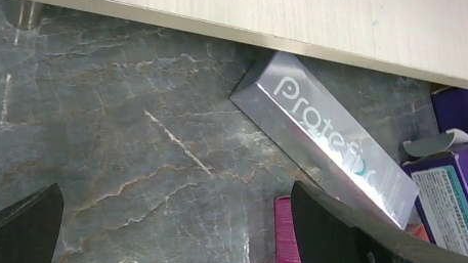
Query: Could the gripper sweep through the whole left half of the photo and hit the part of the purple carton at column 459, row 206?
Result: no
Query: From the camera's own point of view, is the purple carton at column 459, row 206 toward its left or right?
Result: right
